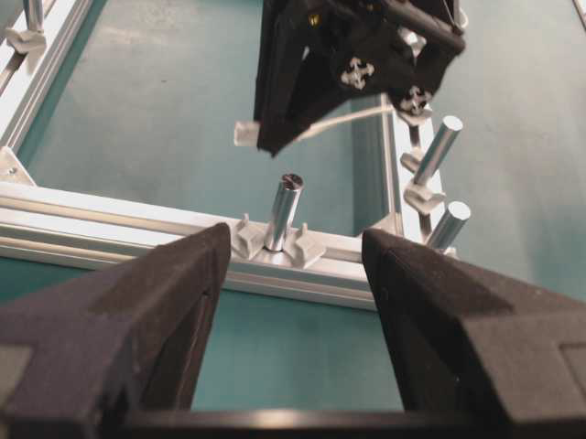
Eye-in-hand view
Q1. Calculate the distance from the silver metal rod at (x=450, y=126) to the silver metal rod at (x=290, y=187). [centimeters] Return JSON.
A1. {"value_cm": 11.7}

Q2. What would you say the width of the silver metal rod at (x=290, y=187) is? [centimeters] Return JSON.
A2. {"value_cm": 1.2}

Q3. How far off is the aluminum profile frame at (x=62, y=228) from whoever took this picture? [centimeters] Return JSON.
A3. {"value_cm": 30.4}

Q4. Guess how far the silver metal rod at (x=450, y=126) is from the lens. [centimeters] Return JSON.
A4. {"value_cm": 34.2}

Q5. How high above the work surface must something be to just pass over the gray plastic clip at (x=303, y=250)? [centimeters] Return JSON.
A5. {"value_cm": 3.5}

